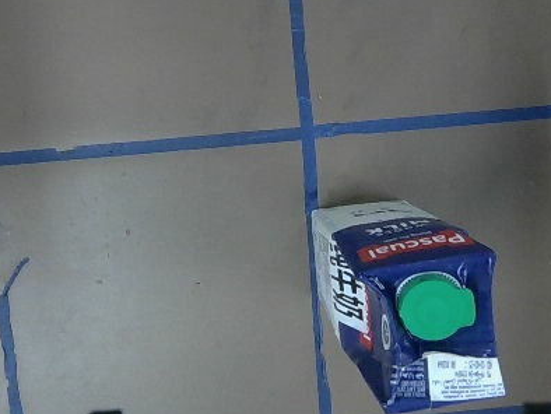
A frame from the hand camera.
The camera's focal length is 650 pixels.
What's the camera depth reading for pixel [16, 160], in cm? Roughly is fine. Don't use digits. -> forty-nine centimetres
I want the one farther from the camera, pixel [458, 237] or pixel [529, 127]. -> pixel [529, 127]
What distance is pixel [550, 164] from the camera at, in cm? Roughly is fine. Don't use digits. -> fifty-one centimetres
